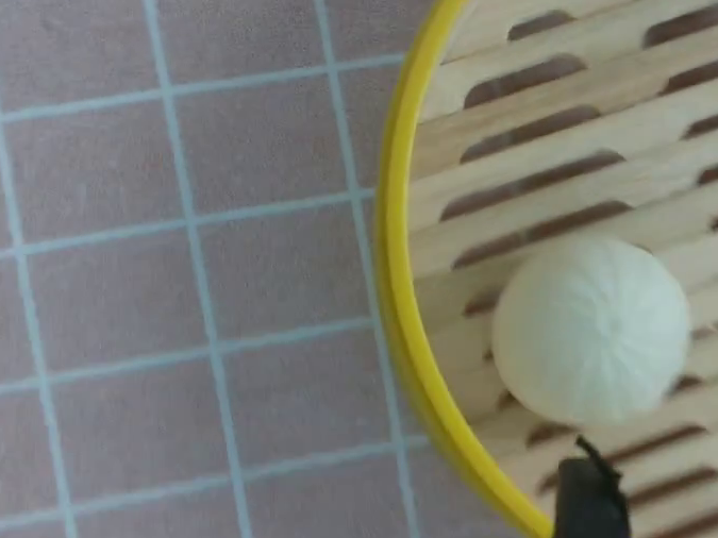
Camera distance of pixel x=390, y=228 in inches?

About 8.6 inches.

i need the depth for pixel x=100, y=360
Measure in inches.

About 11.1 inches.

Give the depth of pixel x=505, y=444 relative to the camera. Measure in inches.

About 9.5 inches.

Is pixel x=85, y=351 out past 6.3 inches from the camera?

Yes.

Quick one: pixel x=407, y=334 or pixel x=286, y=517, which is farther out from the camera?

Pixel x=286, y=517.

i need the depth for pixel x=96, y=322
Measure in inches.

About 11.2 inches.

